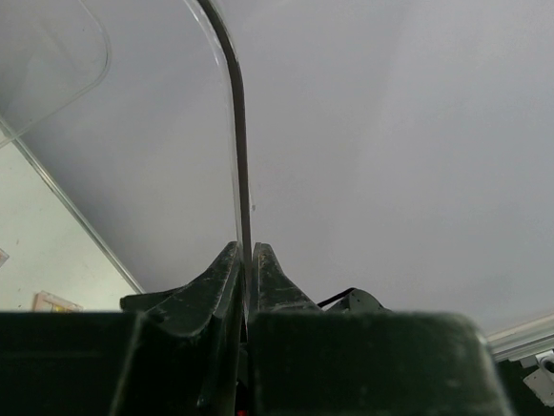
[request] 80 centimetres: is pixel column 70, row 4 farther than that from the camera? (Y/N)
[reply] N.
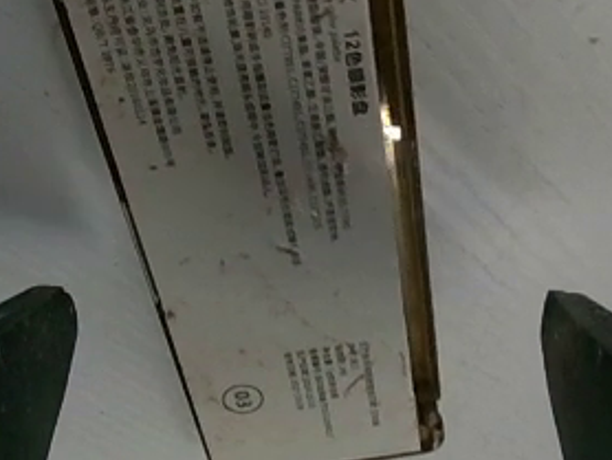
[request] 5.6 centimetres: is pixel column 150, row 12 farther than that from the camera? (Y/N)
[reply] Y.
